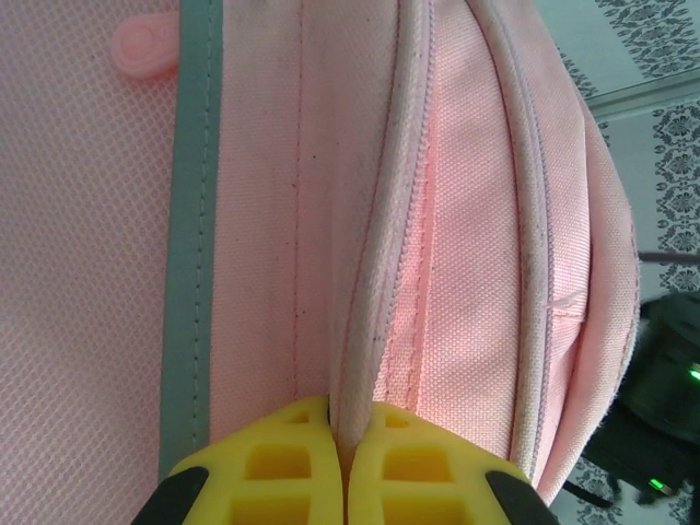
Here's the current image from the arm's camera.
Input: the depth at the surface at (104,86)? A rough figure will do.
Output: 12 centimetres.
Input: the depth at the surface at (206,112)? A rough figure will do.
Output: 11 centimetres.
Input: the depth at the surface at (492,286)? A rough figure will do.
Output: 11 centimetres.
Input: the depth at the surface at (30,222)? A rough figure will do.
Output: 12 centimetres.
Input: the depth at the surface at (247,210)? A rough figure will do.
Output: 11 centimetres.
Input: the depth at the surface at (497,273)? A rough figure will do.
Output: 11 centimetres.
